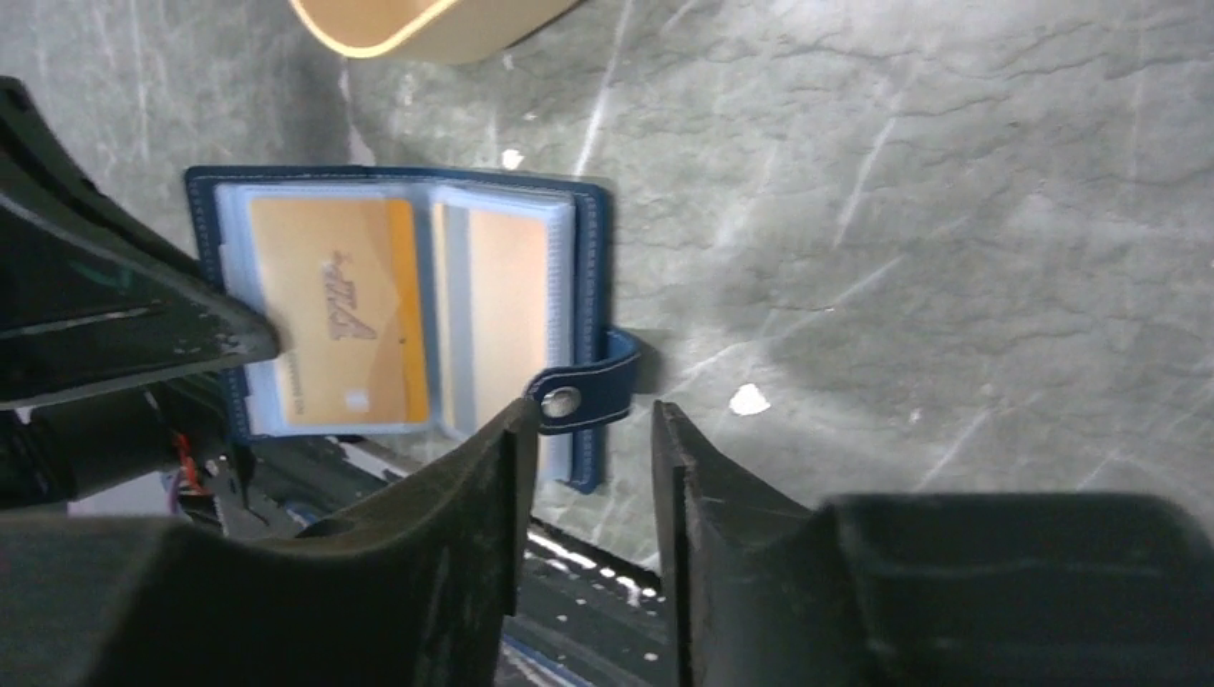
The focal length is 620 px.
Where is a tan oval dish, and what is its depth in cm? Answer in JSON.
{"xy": [453, 32], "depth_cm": 15.7}
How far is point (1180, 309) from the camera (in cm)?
11.8
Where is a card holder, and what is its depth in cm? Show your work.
Location: (423, 272)
Edges: (395, 432), (421, 167)
Apparent span = sqrt((421 - 395)^2 + (432 - 167)^2) = 266 px
Real span ≈ 10.0 cm
Distance = focal length * real span / apparent span = 620 * 10.0 / 266 = 23.3 cm
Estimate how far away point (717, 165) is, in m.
0.16
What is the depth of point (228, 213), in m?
0.21
